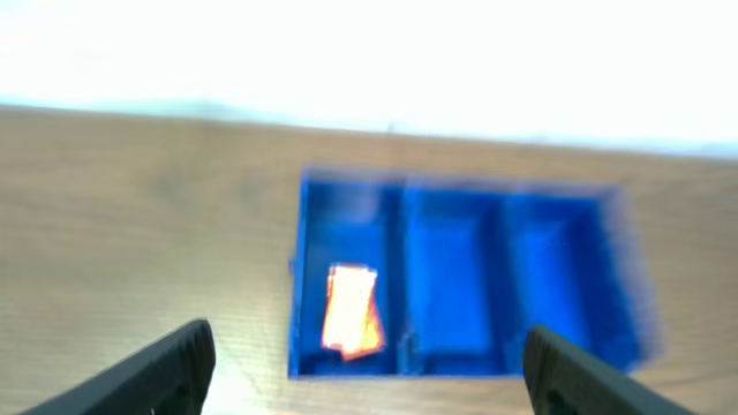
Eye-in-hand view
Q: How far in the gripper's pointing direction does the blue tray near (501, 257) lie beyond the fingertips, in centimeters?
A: Around 25 centimeters
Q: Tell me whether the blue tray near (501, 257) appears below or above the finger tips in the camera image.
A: Above
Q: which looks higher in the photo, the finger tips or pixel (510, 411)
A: The finger tips
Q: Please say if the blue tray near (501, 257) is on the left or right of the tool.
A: Right
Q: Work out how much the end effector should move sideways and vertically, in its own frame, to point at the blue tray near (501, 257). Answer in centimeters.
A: Right by 12 centimeters; down by 14 centimeters
